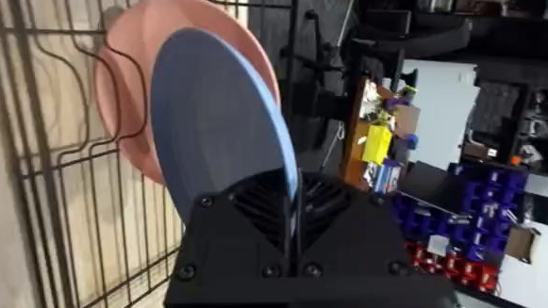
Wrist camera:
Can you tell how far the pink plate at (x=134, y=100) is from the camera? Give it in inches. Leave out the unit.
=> 12.9
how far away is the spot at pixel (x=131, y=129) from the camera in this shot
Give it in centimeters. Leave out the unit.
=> 33.6
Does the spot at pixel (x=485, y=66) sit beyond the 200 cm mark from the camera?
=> yes
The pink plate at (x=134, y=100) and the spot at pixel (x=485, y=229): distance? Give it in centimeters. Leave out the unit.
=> 468.8
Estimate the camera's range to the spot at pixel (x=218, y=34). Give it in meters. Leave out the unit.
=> 0.293
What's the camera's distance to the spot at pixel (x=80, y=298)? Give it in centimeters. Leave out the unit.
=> 37.1
